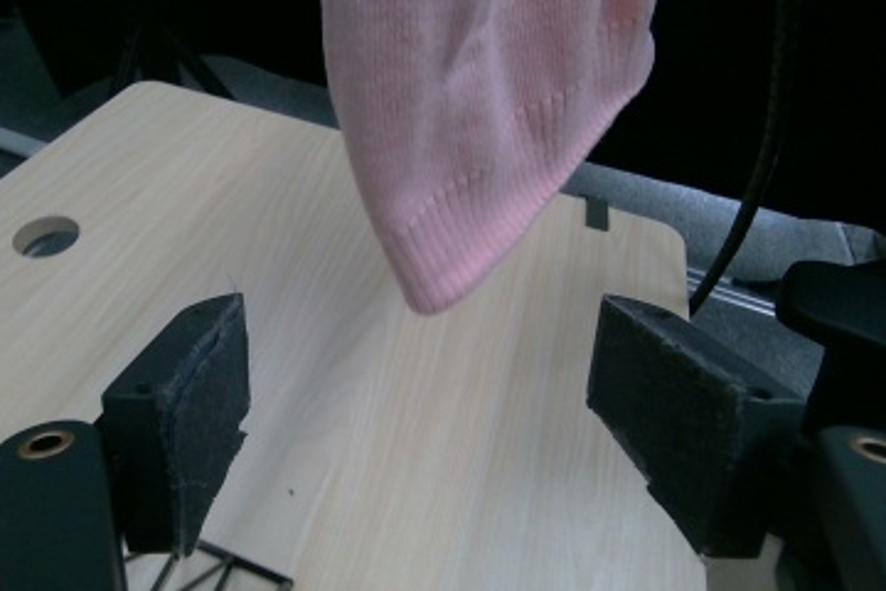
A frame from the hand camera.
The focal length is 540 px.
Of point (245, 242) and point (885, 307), point (245, 242) is lower.
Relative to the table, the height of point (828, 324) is 0.046 m.
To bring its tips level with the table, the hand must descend 0.231 m.
